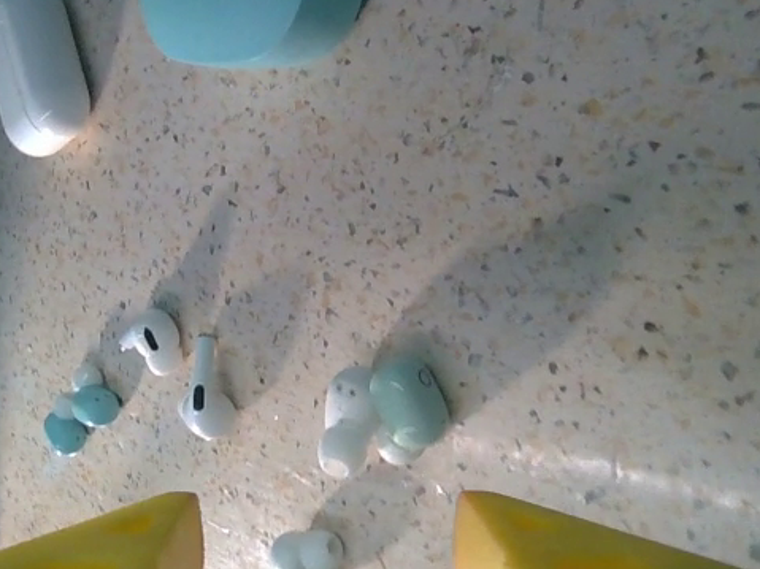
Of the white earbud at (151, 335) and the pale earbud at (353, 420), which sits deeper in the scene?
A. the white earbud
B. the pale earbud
A
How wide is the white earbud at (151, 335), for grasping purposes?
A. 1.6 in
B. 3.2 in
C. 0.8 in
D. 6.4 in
C
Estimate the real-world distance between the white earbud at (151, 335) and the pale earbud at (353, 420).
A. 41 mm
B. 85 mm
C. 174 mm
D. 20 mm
B
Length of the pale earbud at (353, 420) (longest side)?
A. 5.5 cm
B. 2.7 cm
B
